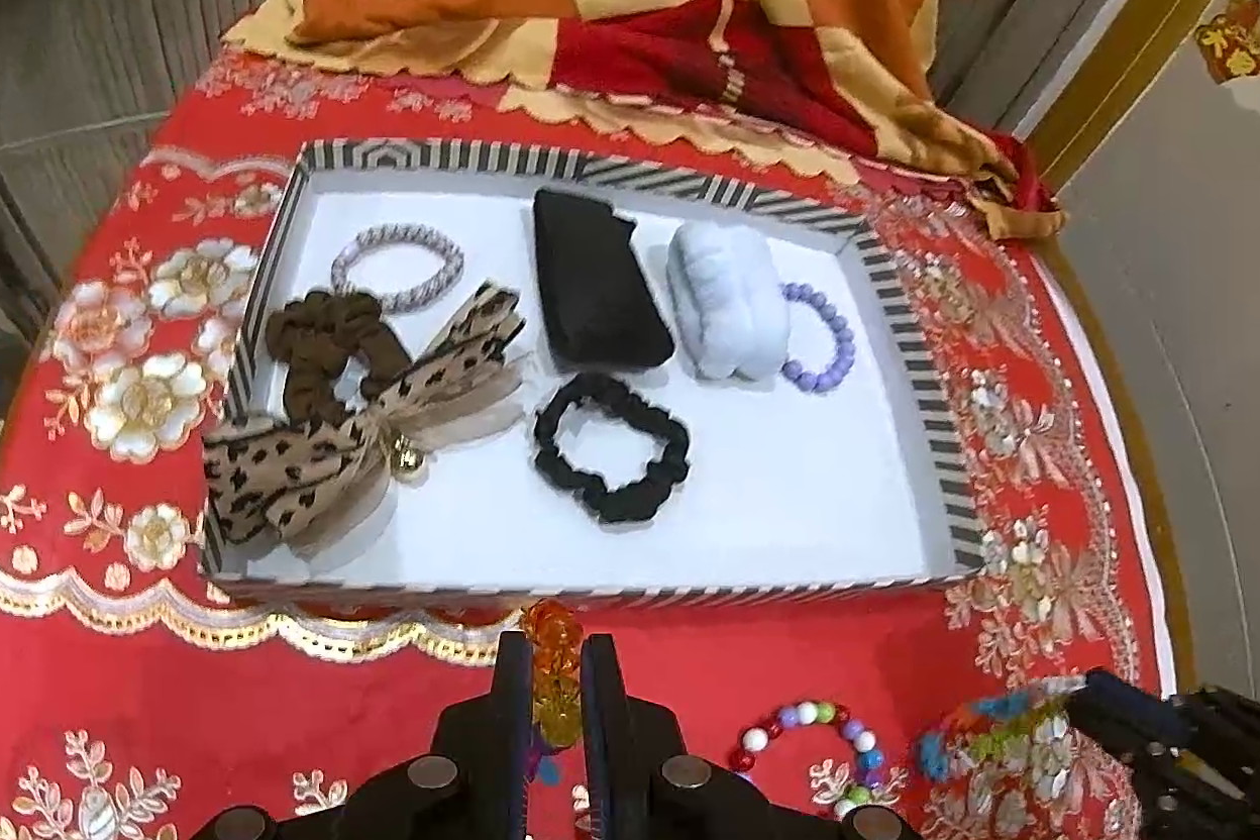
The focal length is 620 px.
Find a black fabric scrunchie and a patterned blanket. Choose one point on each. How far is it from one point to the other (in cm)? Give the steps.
Black fabric scrunchie: at (635, 500), depth ≈ 24.9 cm
Patterned blanket: at (786, 39), depth ≈ 38.1 cm
Difference across the image ≈ 41.6 cm
Depth difference = 38.1 - 24.9 = 13.2 cm
Distance = sqrt(difference across the image^2 + depth difference^2) = sqrt(41.6^2 + 13.2^2) = 43.6 cm
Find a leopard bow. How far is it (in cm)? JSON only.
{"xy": [270, 473], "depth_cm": 19.9}
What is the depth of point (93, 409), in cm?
23.2
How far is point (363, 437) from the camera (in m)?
0.229
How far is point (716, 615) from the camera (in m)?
0.251
